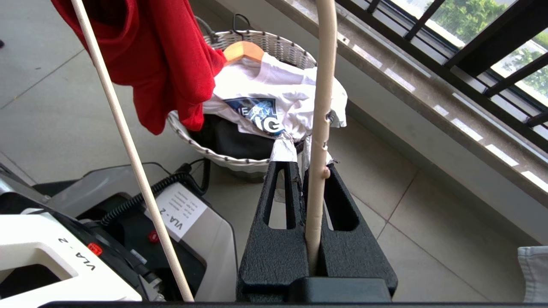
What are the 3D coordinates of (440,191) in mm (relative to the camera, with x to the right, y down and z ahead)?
(594, 132, 998)

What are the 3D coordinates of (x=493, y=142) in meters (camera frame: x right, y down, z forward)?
(0.603, -0.035, 0.763)

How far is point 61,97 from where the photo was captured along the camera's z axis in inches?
36.34

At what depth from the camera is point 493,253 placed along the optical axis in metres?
0.951

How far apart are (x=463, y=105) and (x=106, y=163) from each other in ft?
3.583

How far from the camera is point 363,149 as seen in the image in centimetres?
100.8

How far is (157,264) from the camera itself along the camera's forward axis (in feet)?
1.931

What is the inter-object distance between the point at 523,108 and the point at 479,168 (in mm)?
195

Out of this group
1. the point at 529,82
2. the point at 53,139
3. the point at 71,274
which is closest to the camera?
the point at 71,274

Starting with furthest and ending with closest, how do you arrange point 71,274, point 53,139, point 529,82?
point 53,139, point 529,82, point 71,274

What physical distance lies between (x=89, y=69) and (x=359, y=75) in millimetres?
921

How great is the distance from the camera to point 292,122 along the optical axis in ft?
2.022

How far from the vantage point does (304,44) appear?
0.900 meters

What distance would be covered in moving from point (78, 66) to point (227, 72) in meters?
0.663

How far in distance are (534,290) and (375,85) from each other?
0.588 metres

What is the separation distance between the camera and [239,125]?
628 millimetres

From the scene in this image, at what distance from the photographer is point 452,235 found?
37.50 inches

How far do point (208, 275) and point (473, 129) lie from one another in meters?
0.786

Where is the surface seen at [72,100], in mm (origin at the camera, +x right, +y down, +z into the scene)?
(-683, -183, 925)

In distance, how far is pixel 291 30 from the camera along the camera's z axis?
88.8cm

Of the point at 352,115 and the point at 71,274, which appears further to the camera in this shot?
the point at 352,115

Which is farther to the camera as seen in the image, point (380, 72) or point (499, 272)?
point (499, 272)
